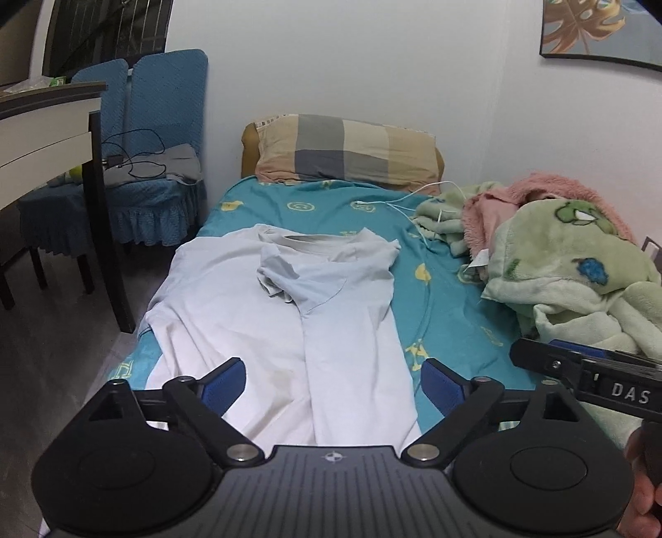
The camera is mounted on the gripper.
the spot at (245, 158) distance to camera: 1.102 meters
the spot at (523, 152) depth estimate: 1.022 meters
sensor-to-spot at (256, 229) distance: 0.587 meters
